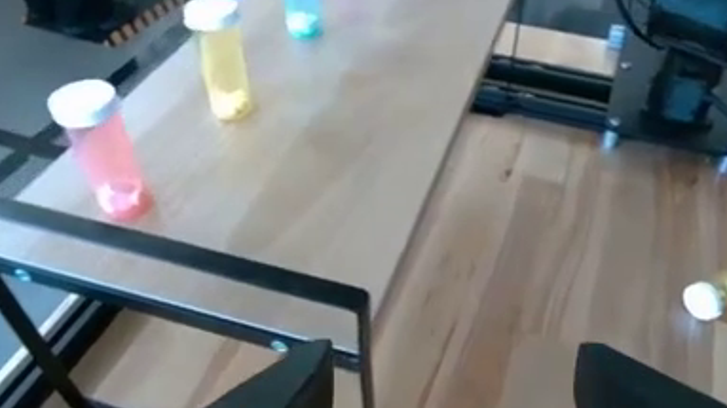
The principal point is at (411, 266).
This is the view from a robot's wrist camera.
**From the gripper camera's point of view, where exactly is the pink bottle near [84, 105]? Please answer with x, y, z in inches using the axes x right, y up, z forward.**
[-5.4, 2.7, 10.2]

